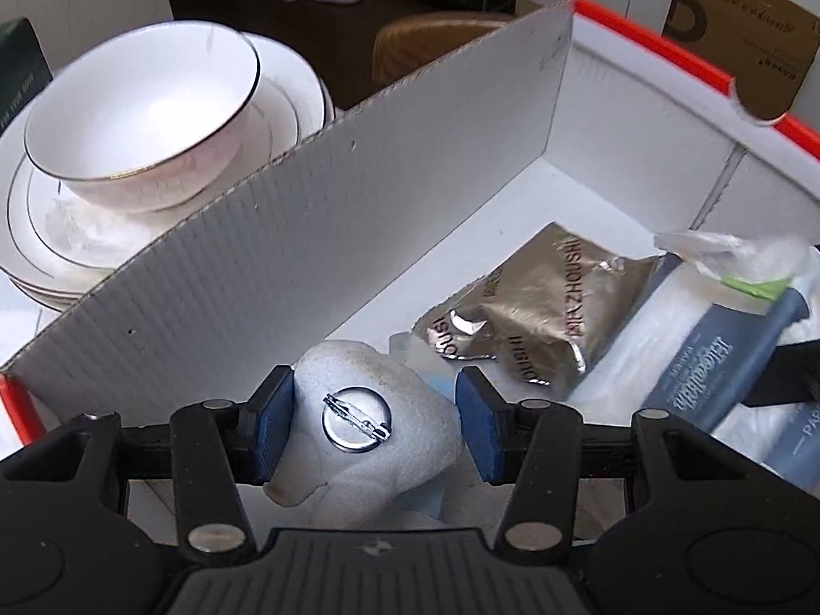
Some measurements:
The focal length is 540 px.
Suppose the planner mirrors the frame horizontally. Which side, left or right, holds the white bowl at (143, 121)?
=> right
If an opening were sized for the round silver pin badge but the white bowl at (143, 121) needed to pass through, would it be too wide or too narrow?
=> too narrow
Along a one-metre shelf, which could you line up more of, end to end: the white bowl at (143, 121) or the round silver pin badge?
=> the round silver pin badge
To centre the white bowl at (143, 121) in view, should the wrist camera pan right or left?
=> left
